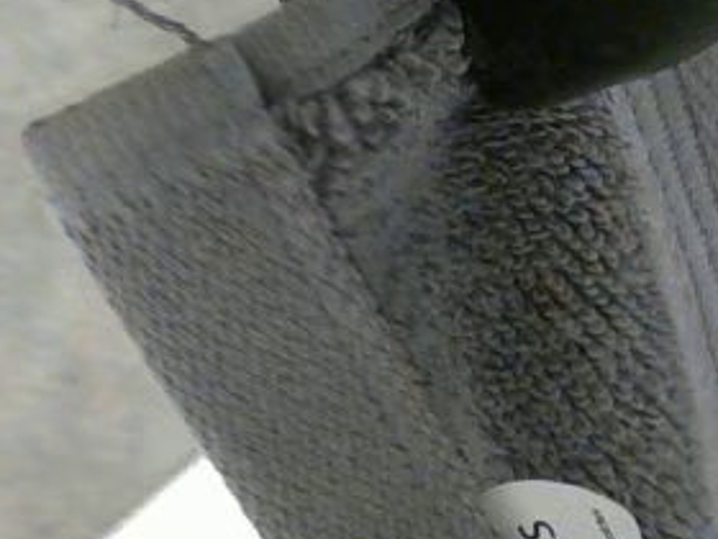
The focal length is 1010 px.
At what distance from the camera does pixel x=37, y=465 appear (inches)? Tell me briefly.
26.3 inches from the camera.
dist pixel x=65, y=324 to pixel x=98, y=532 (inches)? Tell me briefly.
Around 5.4 inches.
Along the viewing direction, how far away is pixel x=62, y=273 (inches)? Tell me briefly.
26.4 inches or so.
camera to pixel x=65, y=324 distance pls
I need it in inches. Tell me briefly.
Approximately 26.5 inches.
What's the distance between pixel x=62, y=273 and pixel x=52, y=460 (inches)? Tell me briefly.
About 4.7 inches, straight-line.
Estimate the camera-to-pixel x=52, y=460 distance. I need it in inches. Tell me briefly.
About 26.5 inches from the camera.
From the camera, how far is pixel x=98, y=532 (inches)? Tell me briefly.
Approximately 27.0 inches.
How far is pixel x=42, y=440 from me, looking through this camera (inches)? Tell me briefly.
Close to 26.3 inches.
